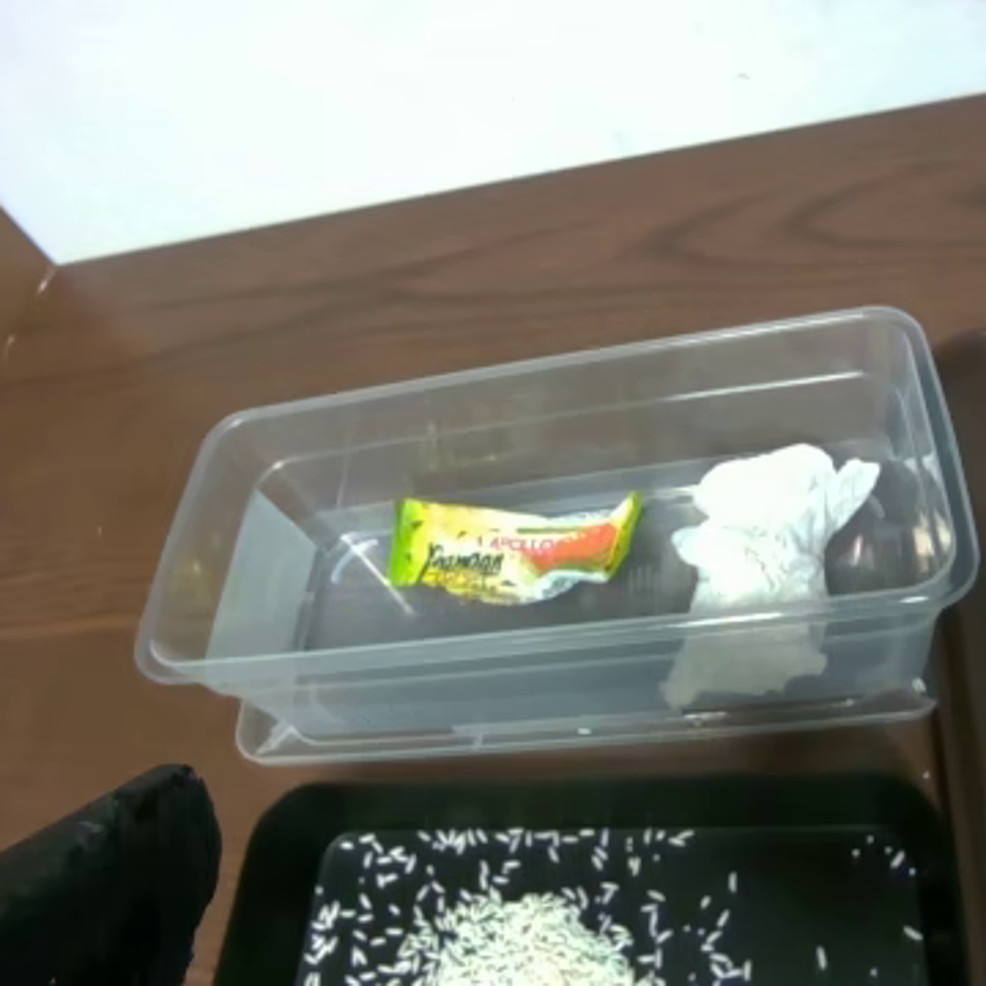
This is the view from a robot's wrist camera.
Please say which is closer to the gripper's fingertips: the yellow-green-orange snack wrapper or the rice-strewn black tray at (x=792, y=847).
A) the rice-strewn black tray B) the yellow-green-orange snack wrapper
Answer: A) the rice-strewn black tray
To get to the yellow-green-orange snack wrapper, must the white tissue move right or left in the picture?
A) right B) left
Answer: B) left
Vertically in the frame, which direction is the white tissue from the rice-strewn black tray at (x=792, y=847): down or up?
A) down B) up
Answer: B) up
